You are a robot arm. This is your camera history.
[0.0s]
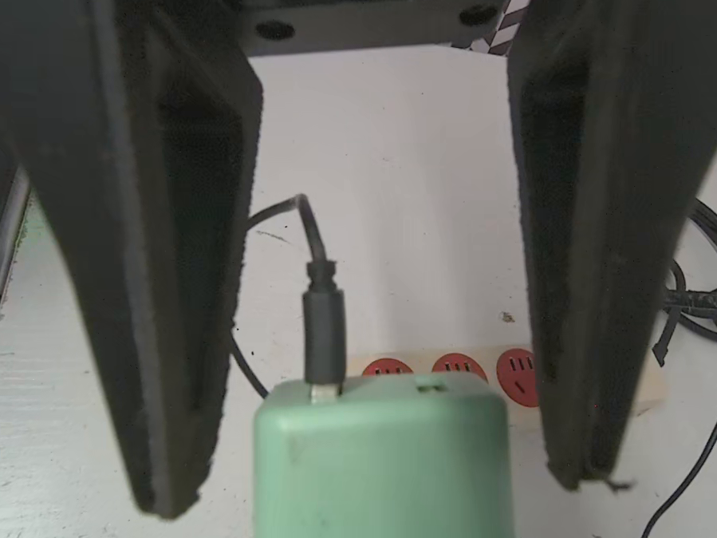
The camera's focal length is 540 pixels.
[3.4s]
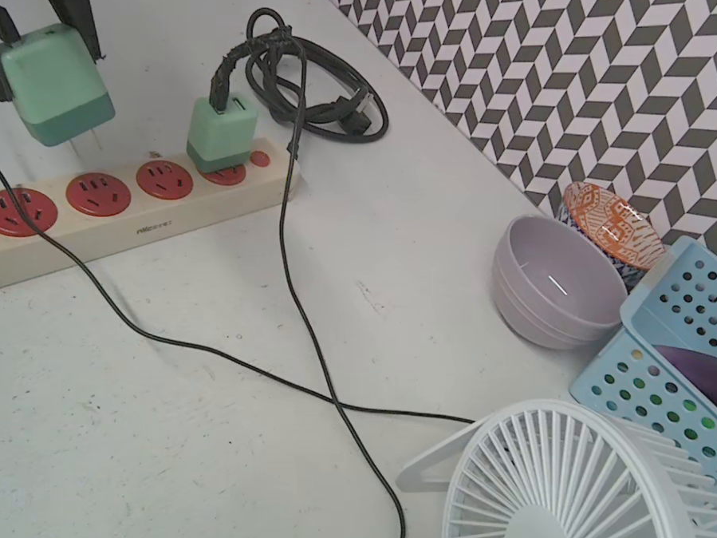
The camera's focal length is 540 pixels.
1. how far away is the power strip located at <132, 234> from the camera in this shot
approx. 14.0 inches
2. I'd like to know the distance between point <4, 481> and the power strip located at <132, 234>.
approx. 6.2 inches
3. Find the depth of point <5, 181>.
approx. 12.9 inches
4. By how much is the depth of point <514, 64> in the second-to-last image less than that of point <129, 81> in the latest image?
15.4 inches
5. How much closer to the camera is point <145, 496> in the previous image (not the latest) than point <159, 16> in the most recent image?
19.8 inches
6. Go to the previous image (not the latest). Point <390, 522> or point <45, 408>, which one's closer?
point <390, 522>
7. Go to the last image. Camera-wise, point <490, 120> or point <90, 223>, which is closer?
point <90, 223>
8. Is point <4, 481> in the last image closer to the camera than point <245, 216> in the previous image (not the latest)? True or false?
false
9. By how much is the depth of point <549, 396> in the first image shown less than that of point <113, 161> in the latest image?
12.7 inches
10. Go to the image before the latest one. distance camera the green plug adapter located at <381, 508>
approx. 3.0 inches
